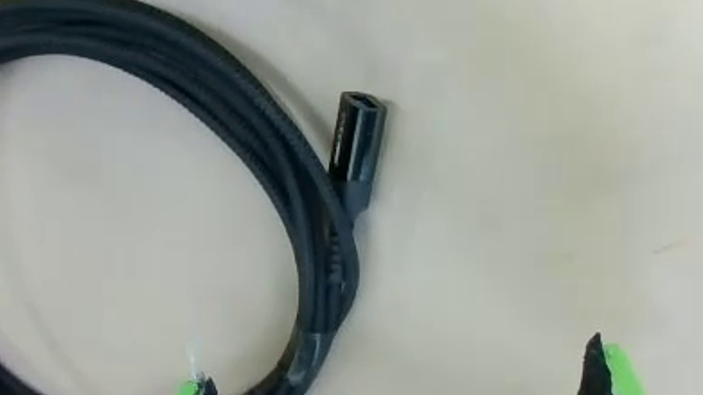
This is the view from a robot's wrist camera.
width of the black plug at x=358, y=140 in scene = 13 millimetres
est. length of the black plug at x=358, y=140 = 33 millimetres
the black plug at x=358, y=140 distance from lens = 176 millimetres
